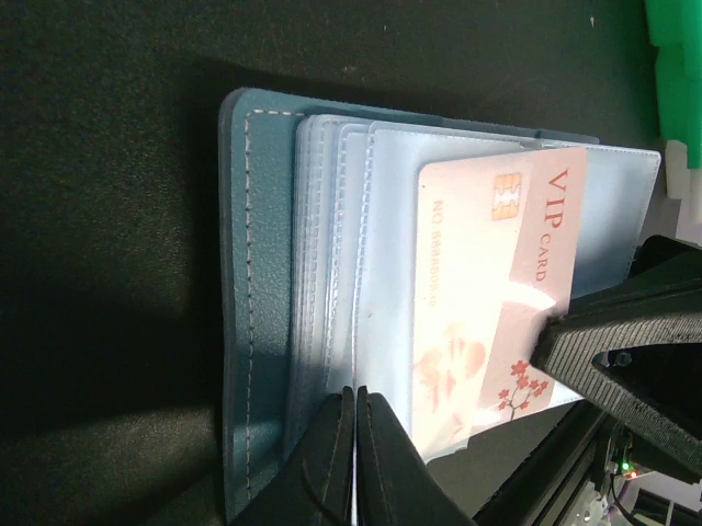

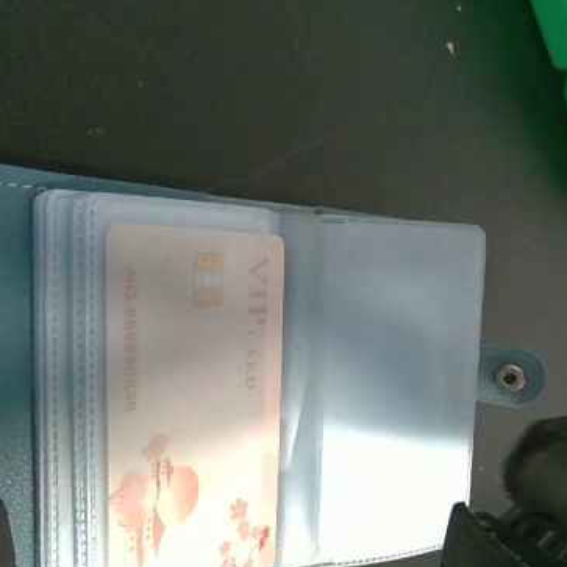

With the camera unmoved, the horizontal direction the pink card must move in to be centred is right.
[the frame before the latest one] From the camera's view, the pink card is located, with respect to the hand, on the right.
